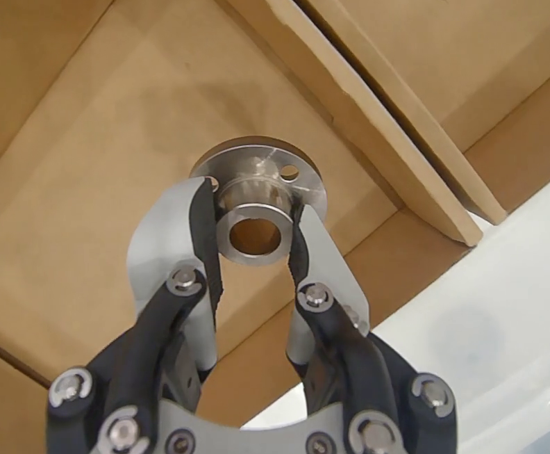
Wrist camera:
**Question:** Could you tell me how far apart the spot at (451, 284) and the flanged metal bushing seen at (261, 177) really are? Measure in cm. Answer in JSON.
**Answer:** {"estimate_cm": 18.4}

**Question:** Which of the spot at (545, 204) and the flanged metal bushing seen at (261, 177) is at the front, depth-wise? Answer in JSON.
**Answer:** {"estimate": "flanged metal bushing seen at (261, 177)"}

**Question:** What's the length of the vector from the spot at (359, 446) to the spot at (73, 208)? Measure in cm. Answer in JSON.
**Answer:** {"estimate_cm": 20.8}

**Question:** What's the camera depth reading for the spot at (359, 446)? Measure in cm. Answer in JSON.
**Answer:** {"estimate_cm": 6.0}

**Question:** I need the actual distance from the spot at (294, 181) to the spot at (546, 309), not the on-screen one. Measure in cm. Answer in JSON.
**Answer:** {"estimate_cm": 25.1}

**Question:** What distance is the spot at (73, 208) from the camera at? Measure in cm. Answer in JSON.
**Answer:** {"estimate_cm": 20.1}

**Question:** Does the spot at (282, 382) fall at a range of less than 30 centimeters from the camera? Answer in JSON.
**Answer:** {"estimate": true}

